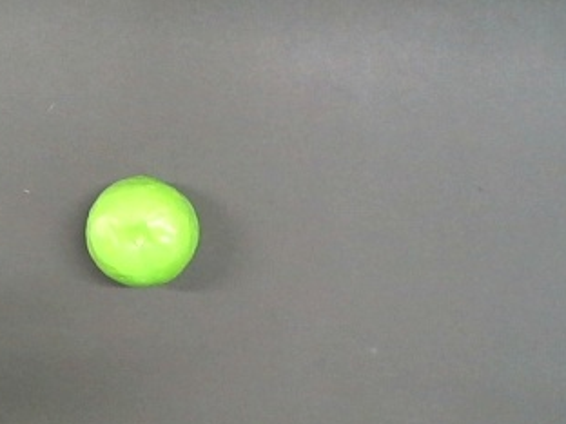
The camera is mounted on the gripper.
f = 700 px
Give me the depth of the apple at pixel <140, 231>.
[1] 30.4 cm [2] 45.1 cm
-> 2
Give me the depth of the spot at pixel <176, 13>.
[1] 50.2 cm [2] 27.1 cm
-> 1
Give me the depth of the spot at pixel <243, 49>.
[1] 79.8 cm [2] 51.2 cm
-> 2
